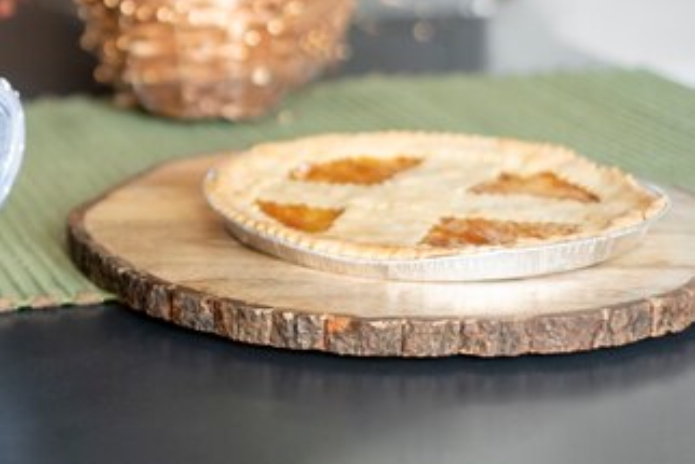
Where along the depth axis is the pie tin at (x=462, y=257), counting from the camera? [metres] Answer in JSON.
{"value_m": 1.41}
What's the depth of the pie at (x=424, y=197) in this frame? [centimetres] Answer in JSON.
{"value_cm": 152}
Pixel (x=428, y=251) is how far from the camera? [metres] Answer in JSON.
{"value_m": 1.41}
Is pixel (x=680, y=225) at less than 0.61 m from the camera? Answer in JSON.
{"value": false}
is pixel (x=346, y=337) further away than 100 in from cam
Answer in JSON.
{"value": false}
